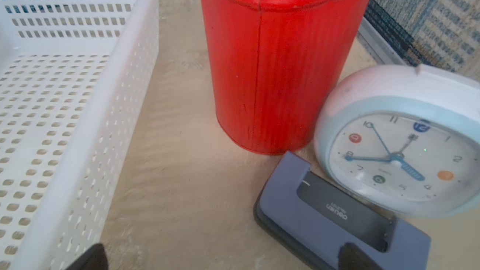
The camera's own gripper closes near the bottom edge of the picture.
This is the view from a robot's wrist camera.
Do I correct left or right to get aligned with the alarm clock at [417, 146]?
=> Pretty sure it's right.
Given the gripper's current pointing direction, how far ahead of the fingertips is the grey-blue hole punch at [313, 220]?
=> Close to 2.2 inches.
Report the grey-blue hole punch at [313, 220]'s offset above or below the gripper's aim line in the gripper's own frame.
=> Shift 1.5 inches down.
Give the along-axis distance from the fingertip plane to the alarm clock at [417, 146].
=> 2.7 inches in the pointing direction.
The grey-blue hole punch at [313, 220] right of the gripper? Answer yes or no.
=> Yes.
